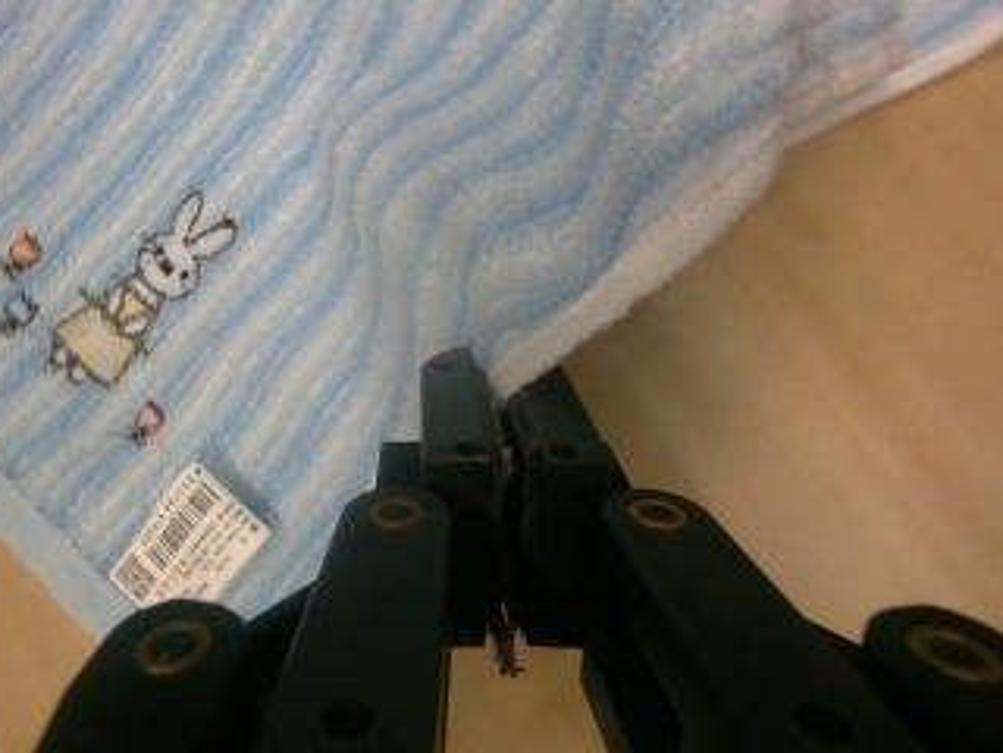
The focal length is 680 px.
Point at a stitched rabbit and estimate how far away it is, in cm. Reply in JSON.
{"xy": [98, 337], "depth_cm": 18.4}
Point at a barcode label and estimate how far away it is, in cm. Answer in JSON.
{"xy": [202, 538], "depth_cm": 17.6}
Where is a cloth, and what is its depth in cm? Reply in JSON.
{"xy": [139, 221], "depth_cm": 18.8}
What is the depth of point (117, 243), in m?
0.188
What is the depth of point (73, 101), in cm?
19.4
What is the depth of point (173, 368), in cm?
18.2
